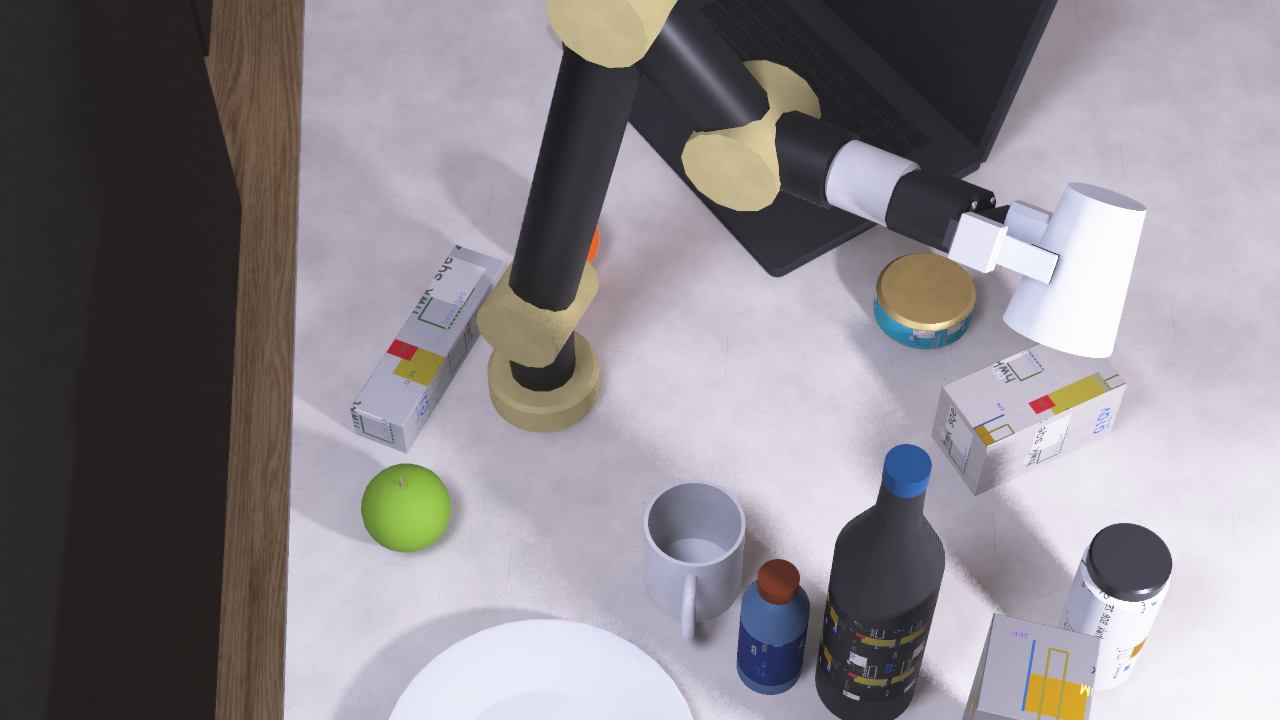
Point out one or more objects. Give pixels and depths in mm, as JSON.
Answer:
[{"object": "bottle", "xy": [773, 629], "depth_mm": 1384}, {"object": "box", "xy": [426, 351], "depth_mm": 1604}]

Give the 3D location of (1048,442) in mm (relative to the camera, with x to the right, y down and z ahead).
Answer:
(329, 66, 1555)

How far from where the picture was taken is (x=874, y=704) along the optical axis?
141.7 cm

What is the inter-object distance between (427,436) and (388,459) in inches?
1.50

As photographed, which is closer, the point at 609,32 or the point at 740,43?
the point at 609,32

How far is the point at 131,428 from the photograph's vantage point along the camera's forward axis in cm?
197.2

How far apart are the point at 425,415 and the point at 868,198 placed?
1.628 ft

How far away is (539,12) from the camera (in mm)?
1899

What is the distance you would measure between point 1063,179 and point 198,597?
1.13 m

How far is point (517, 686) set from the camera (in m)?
1.46

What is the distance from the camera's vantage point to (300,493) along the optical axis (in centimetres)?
156.9

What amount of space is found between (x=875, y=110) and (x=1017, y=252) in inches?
24.81

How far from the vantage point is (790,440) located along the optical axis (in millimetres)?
1599

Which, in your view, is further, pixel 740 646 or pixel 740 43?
pixel 740 43

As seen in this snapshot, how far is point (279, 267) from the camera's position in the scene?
273.6 cm

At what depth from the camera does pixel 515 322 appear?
149.7 centimetres

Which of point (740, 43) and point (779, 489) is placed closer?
point (779, 489)

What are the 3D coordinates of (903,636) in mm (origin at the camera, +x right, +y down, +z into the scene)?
(182, 191, 1336)
